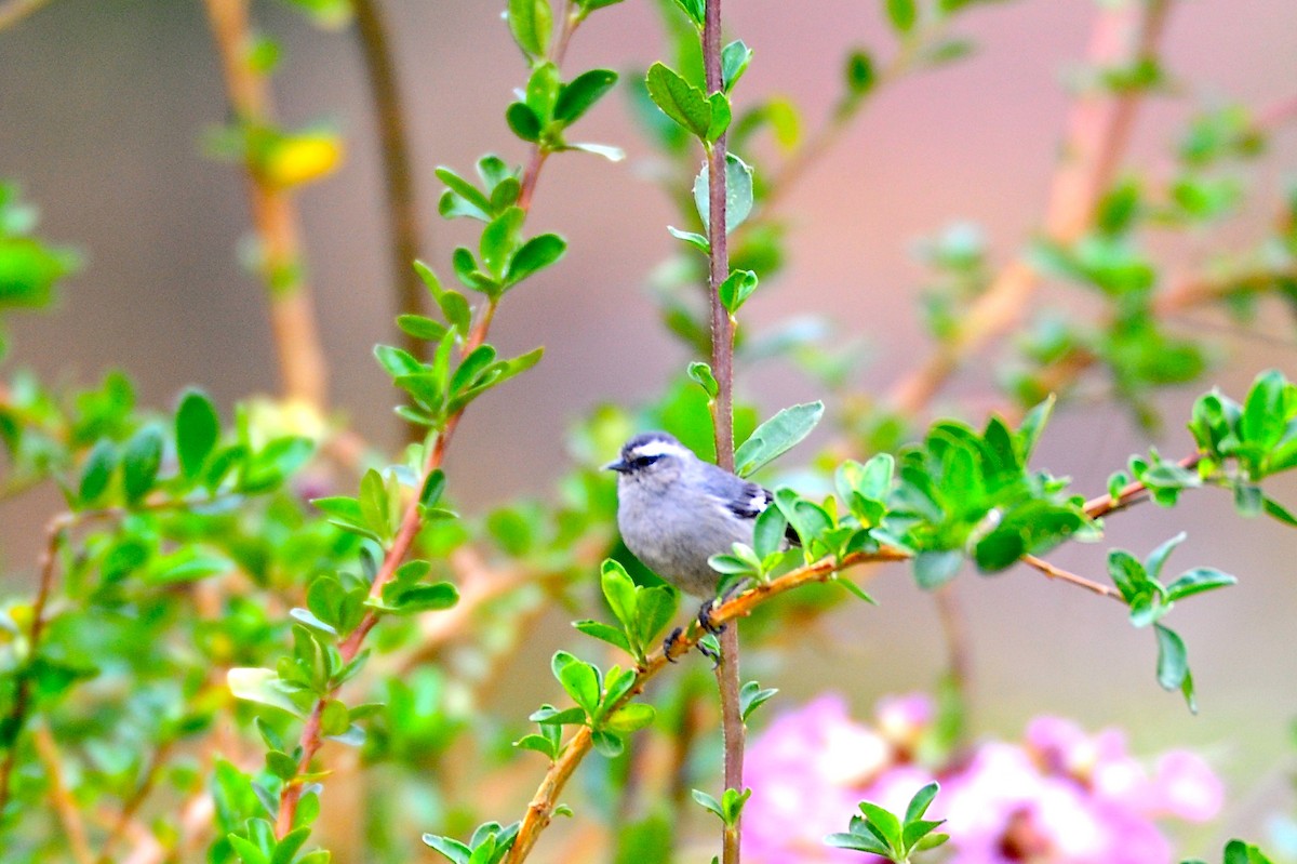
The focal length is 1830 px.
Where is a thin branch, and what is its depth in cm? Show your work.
Location: (402, 532)
Opposite edges: (285, 831), (571, 20)
Span in the image = sqrt((571 - 285)^2 + (831 - 20)^2) = 860 px
True span ≈ 22.3 cm
Distance from the camera = focal length * true span / span in the image = 1830 * 22.3 / 860 = 47.5 cm
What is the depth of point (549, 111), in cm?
48.1
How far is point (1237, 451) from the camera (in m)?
0.454
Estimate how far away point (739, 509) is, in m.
0.667
